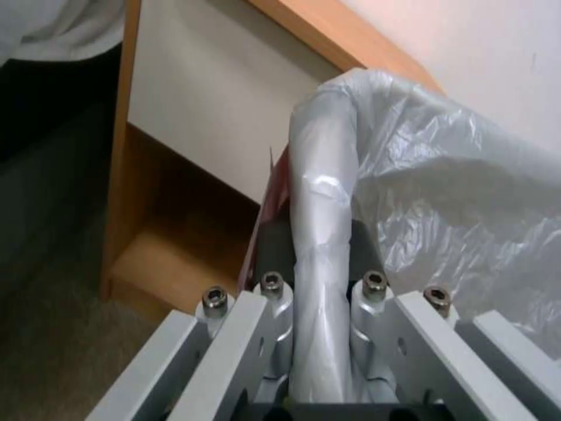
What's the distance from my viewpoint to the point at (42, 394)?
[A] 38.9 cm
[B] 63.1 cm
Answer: [A]
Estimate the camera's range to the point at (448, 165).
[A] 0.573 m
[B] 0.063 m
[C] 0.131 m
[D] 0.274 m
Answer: [C]
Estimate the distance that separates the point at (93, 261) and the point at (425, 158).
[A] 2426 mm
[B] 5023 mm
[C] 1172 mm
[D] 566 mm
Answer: [D]
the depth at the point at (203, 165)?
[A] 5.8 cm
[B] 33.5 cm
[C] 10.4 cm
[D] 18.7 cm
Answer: [B]
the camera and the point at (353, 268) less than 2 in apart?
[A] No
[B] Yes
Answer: [A]
